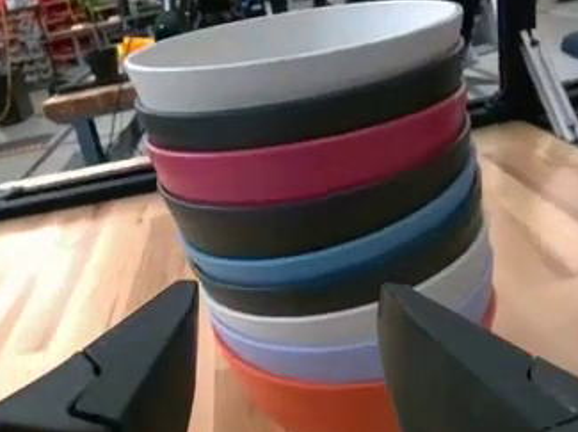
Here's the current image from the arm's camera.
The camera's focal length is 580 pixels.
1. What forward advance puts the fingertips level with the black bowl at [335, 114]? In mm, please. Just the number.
107
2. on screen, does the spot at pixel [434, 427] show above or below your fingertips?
below
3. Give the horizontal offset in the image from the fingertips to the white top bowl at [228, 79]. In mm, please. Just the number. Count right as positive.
-17
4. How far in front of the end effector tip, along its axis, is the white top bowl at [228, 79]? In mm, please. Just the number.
109
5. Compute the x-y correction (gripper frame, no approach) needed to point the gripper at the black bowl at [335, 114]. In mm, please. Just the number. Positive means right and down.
(21, -18)
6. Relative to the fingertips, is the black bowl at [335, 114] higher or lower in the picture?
higher
